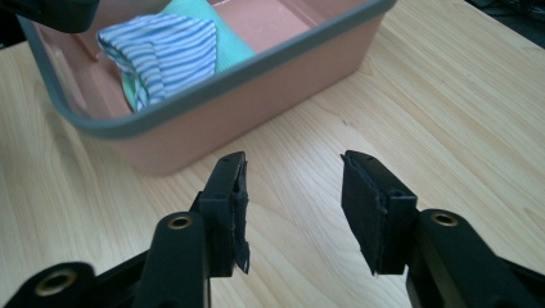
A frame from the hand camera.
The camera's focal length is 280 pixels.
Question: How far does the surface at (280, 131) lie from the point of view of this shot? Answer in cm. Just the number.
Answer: 25.6

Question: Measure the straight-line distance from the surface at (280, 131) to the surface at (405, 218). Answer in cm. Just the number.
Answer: 19.0

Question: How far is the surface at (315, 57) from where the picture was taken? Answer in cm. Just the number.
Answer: 21.7

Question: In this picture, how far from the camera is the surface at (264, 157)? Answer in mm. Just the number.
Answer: 244

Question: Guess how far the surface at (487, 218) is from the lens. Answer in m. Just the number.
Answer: 0.219

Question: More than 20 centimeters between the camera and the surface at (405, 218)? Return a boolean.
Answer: False

